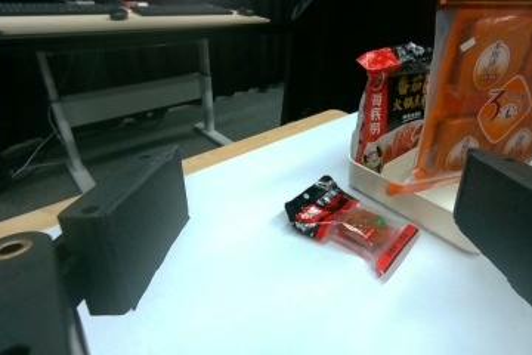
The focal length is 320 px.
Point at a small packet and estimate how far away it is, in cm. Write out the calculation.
Location: (328, 215)
Opposite edges: (300, 195), (400, 254)
Span in pixels = √((400 − 300)² + (254 − 195)²) = 116 px
True span ≈ 15.2 cm
Depth = focal length × true span ÷ span in pixels = 320 × 15.2 ÷ 116 = 41.9 cm
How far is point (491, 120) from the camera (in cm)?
30.1
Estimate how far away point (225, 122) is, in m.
2.249
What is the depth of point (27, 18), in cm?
104.1
